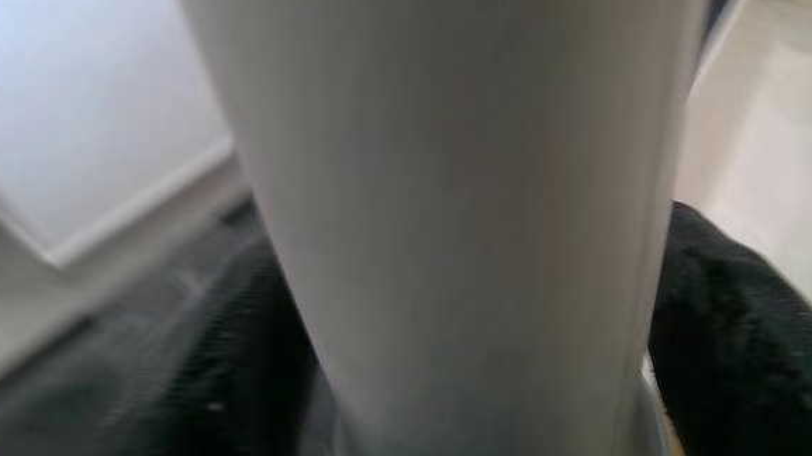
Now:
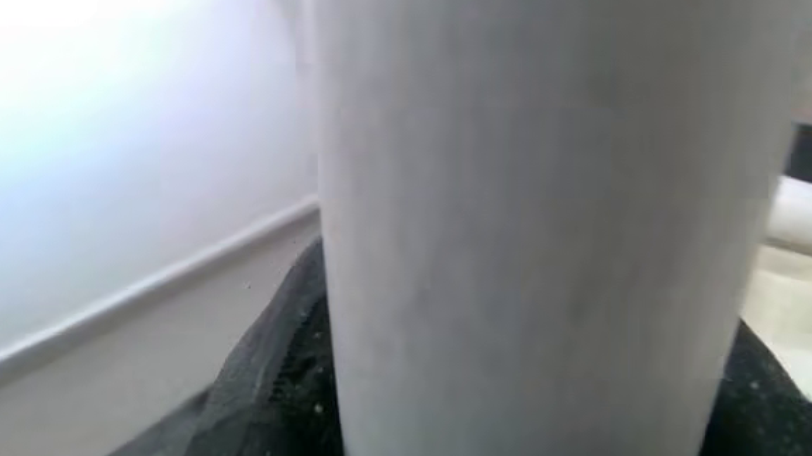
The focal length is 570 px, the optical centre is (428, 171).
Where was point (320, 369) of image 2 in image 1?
on the gripper
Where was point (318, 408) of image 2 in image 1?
on the gripper
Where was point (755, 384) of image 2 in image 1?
on the gripper
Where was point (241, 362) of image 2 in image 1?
on the gripper
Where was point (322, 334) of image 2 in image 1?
on the gripper
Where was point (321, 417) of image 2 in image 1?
on the gripper
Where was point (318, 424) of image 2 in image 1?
on the gripper
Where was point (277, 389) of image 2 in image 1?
on the gripper
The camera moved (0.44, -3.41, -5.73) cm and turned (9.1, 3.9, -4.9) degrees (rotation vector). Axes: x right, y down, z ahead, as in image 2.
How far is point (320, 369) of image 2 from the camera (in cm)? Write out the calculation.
Same point in image 1: it moves with the camera, so can't triangulate
Estimated depth: about 6.2 cm
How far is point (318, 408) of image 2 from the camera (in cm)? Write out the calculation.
Same point in image 1: it moves with the camera, so can't triangulate
Estimated depth: about 6.0 cm
